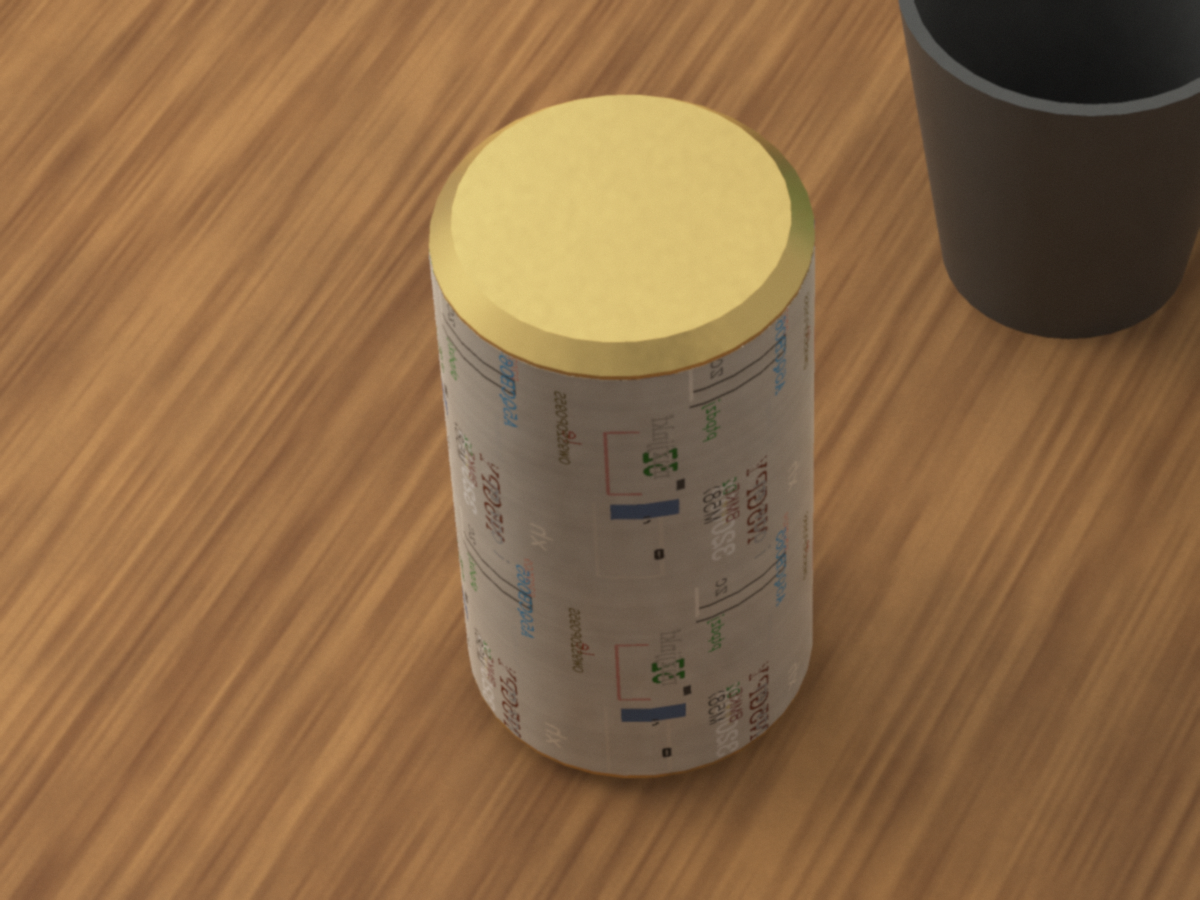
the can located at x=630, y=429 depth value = 26.9 inches.
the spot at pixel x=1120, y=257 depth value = 31.9 inches.
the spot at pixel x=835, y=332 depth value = 32.9 inches.
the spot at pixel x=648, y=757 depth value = 29.8 inches.
